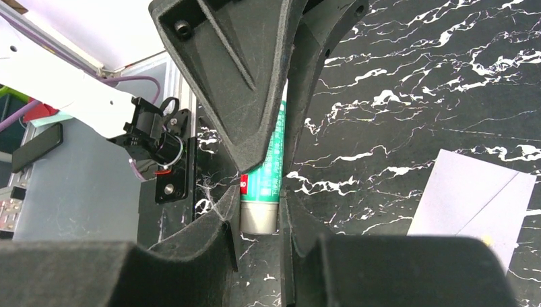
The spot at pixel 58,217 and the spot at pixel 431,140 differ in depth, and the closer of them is the spot at pixel 431,140.
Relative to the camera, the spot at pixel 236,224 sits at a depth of 3.6 inches.
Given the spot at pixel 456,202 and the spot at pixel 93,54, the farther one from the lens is the spot at pixel 93,54.
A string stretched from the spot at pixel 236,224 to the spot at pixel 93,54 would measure 33.0 inches.
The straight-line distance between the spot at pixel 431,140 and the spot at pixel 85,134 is 30.2 inches.
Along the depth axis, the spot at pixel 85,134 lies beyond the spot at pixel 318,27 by 22.7 inches.
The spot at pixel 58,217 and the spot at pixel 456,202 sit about 30.5 inches from each other.
